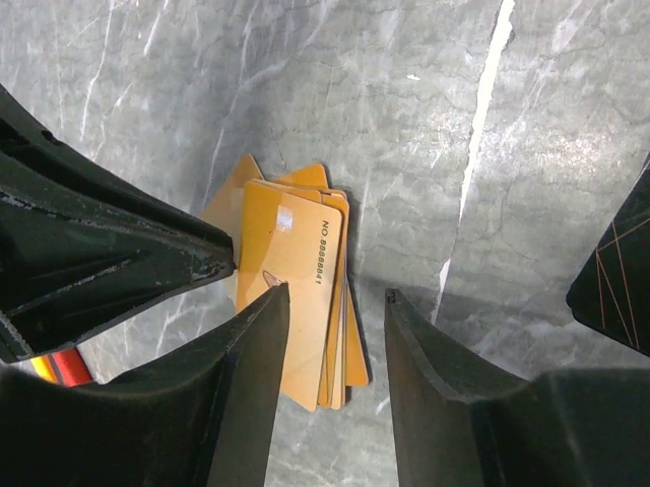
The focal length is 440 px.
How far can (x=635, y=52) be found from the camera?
9.7 centimetres

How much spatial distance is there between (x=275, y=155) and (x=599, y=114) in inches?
4.64

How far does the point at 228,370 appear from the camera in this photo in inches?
3.16

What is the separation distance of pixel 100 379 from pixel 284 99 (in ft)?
0.96

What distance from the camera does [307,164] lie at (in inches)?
6.75

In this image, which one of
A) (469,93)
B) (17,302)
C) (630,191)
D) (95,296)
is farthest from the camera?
(95,296)

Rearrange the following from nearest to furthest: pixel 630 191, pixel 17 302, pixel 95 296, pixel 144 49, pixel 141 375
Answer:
pixel 141 375, pixel 630 191, pixel 17 302, pixel 95 296, pixel 144 49

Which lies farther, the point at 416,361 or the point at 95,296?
the point at 95,296

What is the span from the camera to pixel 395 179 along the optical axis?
5.75 inches

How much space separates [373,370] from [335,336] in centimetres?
1.9

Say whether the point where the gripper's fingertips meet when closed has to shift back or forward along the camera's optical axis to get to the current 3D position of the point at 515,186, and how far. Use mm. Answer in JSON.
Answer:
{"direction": "back", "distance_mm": 30}

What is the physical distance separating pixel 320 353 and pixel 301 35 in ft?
0.40

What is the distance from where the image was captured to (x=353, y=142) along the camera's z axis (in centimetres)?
15.5

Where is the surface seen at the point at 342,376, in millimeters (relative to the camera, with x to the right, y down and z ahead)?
(7, 51, 170)

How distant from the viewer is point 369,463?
6.81 inches

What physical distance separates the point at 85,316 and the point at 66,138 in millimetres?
203

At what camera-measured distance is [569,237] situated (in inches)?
4.42

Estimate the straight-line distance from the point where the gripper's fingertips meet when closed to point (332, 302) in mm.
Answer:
16

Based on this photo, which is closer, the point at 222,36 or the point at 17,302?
the point at 17,302

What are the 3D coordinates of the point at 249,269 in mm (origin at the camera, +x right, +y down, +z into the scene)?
(-33, 11, 194)

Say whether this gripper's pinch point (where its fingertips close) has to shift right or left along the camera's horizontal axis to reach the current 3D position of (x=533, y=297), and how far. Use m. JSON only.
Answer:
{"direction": "right", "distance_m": 0.056}

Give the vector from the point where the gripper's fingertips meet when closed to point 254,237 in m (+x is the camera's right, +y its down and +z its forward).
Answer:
(-0.033, -0.020, 0.040)

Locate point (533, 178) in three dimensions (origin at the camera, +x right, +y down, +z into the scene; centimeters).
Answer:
(5.7, -1.8, 11.6)

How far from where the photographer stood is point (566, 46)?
0.348 feet

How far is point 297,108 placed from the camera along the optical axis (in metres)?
0.17

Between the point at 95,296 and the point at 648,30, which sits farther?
the point at 95,296
